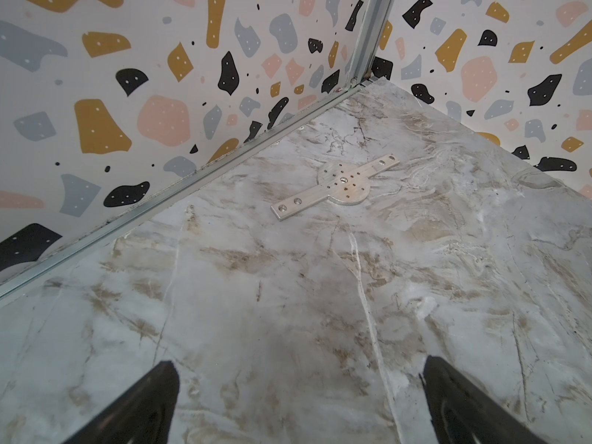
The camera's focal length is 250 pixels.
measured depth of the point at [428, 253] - 10.5 inches.
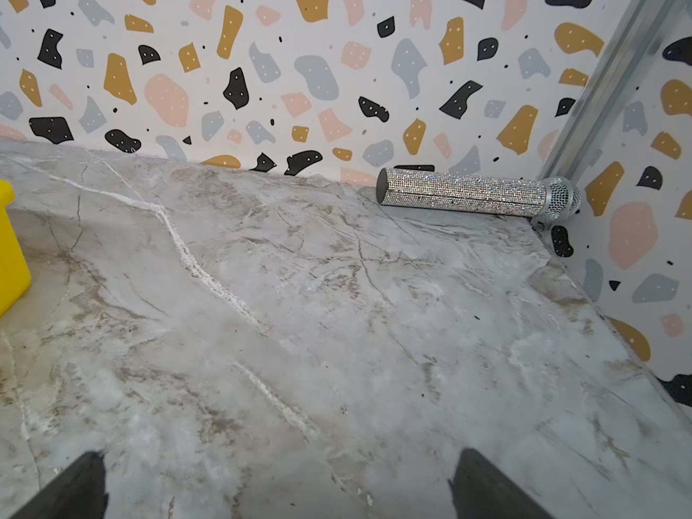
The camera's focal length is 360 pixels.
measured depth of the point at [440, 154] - 19.1 inches.
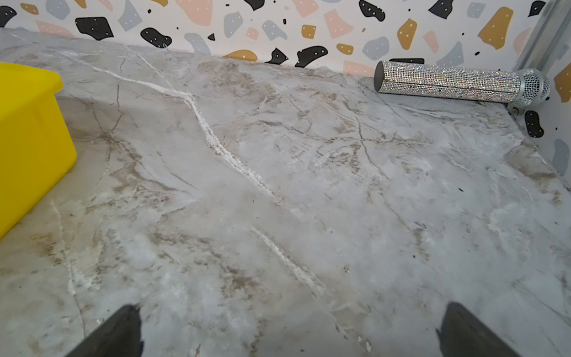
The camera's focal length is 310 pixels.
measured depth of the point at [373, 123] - 13.8 inches.
